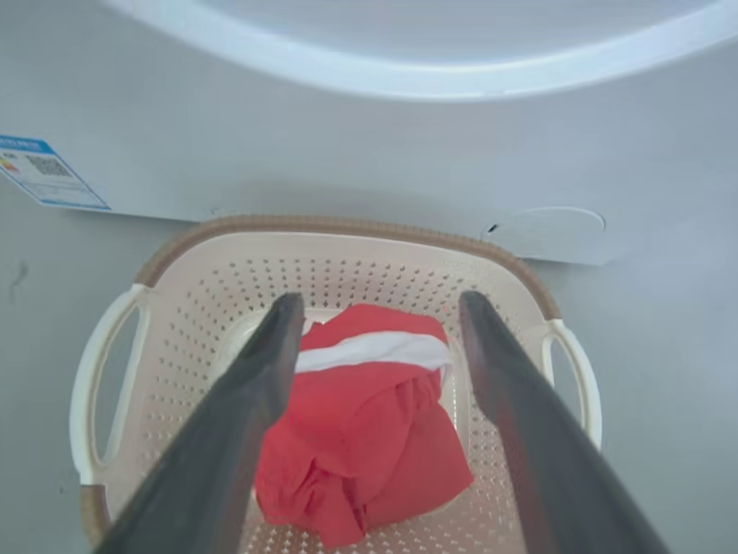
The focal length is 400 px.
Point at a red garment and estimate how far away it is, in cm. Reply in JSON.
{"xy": [361, 457], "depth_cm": 26.5}
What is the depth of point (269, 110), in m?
0.256
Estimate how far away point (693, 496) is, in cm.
42.8
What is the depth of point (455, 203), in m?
0.350
